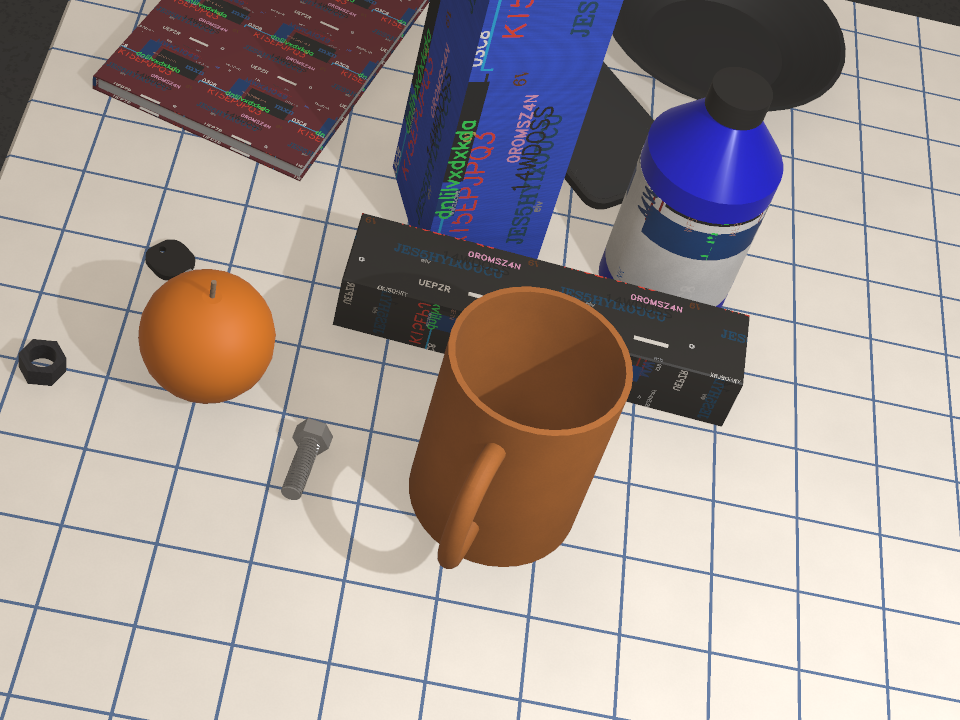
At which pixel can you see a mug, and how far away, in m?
(517,466), 0.758 m

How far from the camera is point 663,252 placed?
889 mm

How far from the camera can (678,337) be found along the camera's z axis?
0.881 metres

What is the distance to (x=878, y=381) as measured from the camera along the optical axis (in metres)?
0.939

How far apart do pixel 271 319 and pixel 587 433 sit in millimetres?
173

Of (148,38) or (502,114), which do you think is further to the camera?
(148,38)

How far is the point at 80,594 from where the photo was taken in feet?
2.525

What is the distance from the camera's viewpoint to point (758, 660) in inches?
32.14

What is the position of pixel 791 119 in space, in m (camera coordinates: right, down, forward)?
(0.186, -0.143, 1.057)

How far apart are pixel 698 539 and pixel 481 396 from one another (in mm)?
125

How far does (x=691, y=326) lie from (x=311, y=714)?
0.278 m

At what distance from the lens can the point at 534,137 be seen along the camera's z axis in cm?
86.6

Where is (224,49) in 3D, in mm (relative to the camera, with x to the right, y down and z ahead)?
(-142, -172, 984)

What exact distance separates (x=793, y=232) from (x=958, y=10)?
1900 millimetres

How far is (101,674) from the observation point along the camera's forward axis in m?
0.748

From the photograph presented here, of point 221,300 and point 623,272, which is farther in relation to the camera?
point 623,272

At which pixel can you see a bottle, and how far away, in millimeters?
(698, 193), 854 millimeters

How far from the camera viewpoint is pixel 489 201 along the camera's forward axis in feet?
2.942

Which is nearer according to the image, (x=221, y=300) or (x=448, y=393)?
(x=448, y=393)
